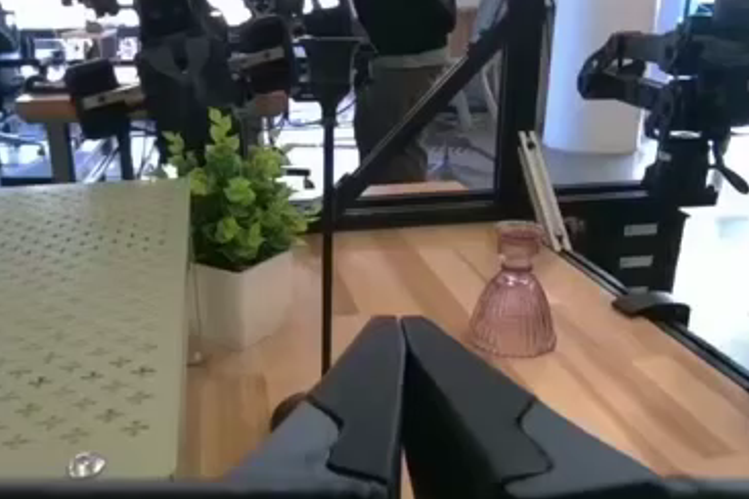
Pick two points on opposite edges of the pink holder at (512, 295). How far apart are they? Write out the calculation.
Real size ≈ 10.4 cm
Edge pixels: (505, 221), (512, 356)
Size in pixels = √((512 - 505)² + (356 - 221)²) = 135 px
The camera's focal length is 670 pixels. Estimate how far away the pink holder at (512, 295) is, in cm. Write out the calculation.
Distance from the camera = focal length · real size / size in pixels = 670 · 10.4 / 135 = 51.6 cm
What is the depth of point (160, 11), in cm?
55.4
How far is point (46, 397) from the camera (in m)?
0.206
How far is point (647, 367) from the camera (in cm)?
49.0
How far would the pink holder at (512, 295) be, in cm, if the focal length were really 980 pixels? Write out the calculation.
Distance from the camera = focal length · real size / size in pixels = 980 · 10.4 / 135 = 75.5 cm
